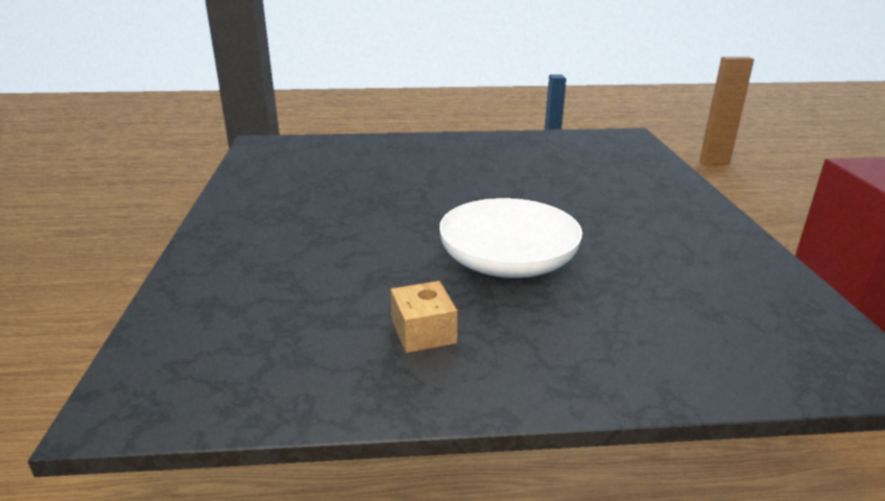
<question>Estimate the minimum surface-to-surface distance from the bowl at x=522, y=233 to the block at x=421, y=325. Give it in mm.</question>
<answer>91</answer>
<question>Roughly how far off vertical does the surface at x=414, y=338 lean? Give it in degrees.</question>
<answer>0</answer>
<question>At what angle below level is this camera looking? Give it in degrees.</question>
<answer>29</answer>
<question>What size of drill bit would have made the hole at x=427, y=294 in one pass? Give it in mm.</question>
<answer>29</answer>
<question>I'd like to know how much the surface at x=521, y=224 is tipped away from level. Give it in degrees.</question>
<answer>34</answer>
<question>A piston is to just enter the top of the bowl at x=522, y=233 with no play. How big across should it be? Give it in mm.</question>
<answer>244</answer>
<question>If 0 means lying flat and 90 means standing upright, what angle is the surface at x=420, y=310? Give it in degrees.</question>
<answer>0</answer>
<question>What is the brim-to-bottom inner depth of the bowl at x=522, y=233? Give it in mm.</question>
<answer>58</answer>
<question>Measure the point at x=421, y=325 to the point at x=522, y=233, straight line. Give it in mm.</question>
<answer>397</answer>
